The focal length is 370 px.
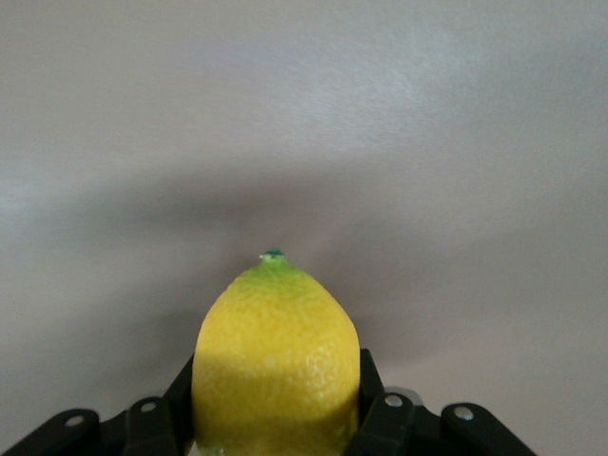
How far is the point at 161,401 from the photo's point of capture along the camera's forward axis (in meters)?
0.114

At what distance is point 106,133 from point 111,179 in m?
0.022

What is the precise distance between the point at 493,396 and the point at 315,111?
0.607 feet

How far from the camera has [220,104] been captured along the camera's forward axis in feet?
0.562

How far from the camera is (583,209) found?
0.604ft

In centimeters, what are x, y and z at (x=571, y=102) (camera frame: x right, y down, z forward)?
(12.6, -6.1, 17.3)

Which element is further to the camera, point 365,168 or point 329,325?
point 365,168

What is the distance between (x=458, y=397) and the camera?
0.679 ft

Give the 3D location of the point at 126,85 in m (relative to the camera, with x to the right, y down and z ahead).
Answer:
(-0.083, -0.067, 0.169)

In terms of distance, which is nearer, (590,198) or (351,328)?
(351,328)

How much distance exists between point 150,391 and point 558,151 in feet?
0.812

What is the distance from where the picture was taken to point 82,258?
18.7cm

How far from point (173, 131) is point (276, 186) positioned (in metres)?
0.055

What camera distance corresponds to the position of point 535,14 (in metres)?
0.164

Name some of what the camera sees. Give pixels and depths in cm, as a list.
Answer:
- lemon (276, 366): 10.6 cm

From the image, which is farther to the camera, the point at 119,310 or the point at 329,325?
the point at 119,310

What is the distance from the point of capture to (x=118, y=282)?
19.0 centimetres

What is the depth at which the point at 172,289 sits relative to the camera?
0.191 meters
